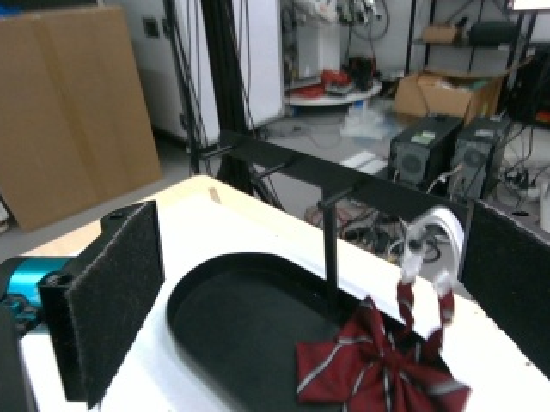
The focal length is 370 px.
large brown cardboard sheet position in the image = 36,103
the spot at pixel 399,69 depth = 10.5 ft
